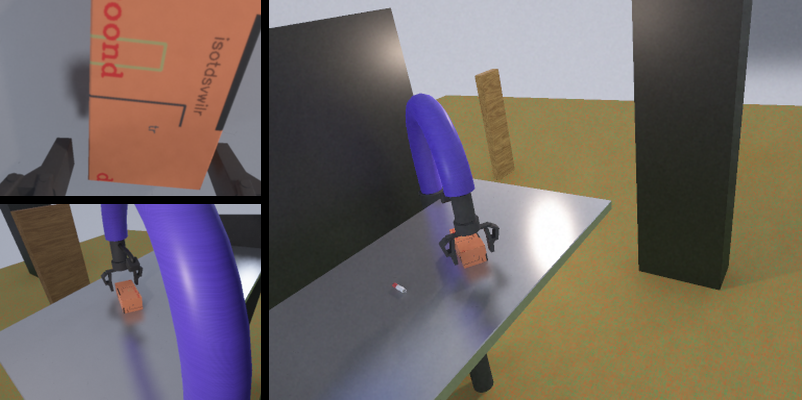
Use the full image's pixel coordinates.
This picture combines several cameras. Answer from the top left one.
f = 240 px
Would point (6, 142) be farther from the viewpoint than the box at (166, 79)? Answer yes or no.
yes
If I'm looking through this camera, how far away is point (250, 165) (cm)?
around 18.4 cm
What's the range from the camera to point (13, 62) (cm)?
around 14.6 cm
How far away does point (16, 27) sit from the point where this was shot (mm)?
around 135 mm
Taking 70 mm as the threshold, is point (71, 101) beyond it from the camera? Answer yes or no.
yes
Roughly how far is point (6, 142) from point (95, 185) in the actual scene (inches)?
around 3.1 in
